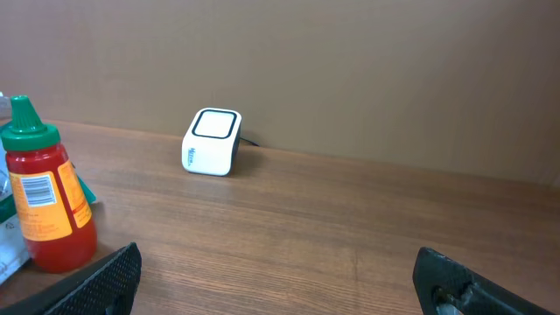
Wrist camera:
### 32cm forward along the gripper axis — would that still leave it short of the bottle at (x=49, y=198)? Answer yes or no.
no

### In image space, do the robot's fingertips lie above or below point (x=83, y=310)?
above

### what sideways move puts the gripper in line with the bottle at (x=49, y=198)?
21.2cm to the left

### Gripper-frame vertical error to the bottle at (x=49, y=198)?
7.2cm down

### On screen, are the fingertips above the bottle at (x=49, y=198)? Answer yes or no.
no

